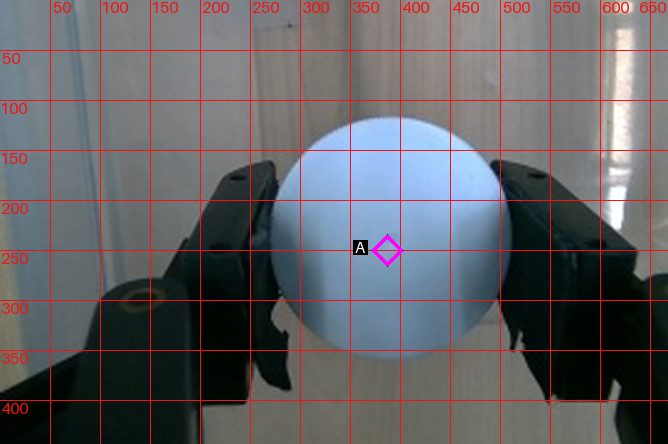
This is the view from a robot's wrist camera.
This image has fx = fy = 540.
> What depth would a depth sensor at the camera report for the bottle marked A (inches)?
3.0 inches
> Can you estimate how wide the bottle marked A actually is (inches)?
1.4 inches
